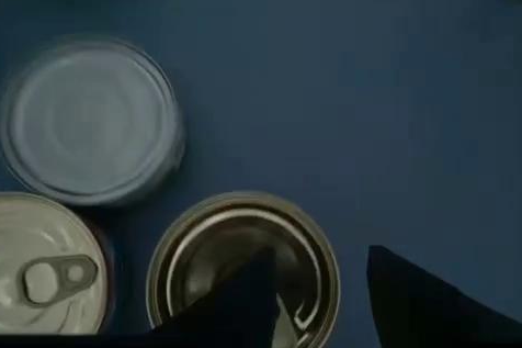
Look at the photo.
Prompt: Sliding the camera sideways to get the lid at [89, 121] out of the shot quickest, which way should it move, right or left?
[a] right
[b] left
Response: [a]

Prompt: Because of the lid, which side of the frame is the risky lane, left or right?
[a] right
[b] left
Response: [b]

